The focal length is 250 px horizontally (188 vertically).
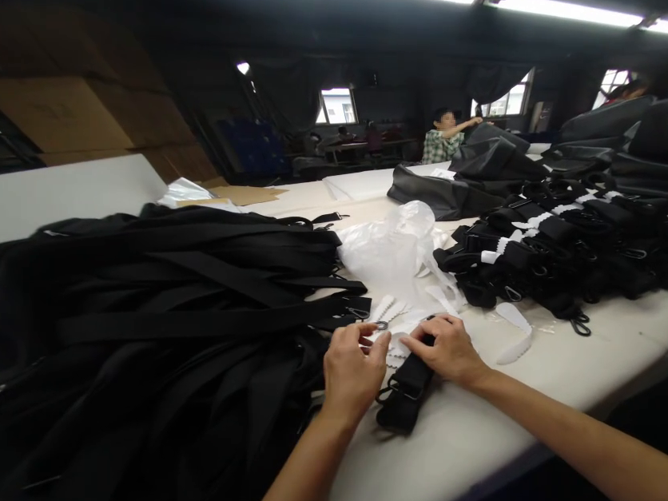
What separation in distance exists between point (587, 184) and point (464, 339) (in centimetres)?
53.2

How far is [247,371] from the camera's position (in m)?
0.316

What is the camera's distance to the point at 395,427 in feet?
0.862

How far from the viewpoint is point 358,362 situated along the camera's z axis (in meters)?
0.271

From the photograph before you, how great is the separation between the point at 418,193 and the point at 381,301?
66.8cm

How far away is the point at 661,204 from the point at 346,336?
639mm

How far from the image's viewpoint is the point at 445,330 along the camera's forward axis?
0.293 meters

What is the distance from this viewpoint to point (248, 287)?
40.2cm

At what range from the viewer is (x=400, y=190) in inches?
42.30

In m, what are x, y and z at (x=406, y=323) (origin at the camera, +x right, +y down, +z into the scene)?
(0.125, 0.168, 0.413)

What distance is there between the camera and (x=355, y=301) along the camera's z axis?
463mm

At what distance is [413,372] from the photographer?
0.291m

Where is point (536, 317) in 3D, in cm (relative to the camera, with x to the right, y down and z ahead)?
(34.3, 15.3, 34.7)

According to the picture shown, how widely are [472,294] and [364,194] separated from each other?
969mm

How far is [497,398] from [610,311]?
0.332m

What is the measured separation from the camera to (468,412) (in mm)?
259

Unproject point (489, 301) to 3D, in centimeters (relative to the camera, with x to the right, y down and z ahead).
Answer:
(27.5, 12.1, 38.8)

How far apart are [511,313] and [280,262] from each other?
442mm
